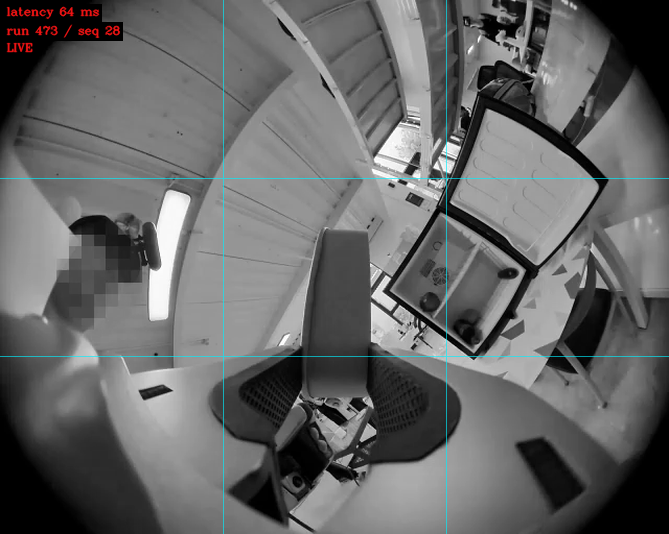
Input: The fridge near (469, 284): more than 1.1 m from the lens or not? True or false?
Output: false
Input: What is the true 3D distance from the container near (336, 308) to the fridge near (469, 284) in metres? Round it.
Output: 0.8 m
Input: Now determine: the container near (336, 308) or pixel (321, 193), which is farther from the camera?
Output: pixel (321, 193)
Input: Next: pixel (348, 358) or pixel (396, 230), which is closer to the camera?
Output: pixel (348, 358)
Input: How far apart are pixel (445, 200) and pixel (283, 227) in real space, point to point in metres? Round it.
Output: 1.9 m
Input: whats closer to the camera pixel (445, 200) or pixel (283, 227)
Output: pixel (445, 200)
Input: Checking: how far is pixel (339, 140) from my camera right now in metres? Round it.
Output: 1.7 m
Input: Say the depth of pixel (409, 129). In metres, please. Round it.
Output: 3.6 m
